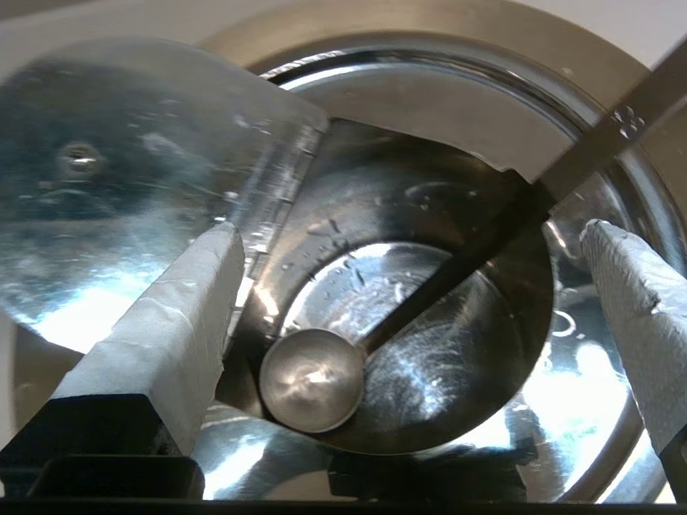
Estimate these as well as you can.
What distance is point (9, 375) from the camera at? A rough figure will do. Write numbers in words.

eight inches

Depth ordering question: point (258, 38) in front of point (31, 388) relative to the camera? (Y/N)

N

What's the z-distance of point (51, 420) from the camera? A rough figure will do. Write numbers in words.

two inches

